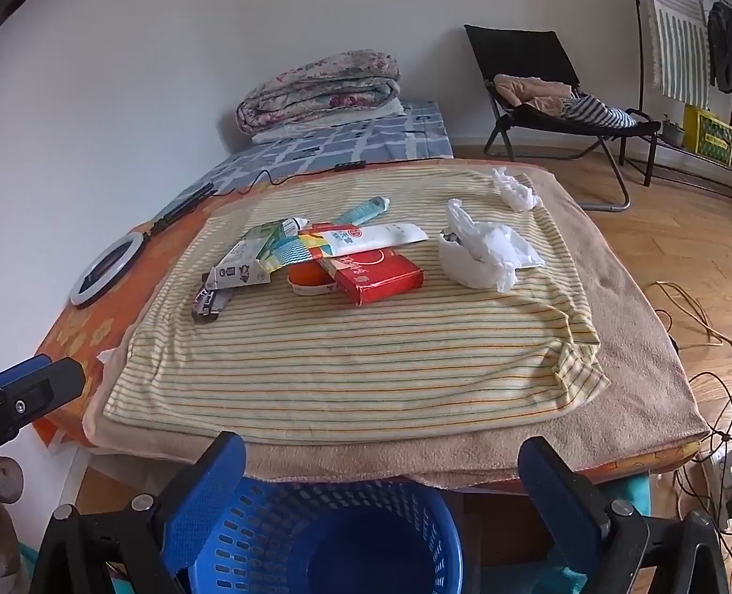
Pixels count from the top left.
| the point at <148, 423> observed depth (centimeters) | 25.4 |
| the point at <261, 237> observed depth (centimeters) | 40.6 |
| Distance (the point at <261, 237>, the point at <322, 144>) (centimeters) | 75.8 |
| the point at <322, 144> or the point at <351, 454> farther away | point at <322, 144> |
| distance between the point at <467, 146> and the point at <351, 454> (centimeters) | 183.4 |
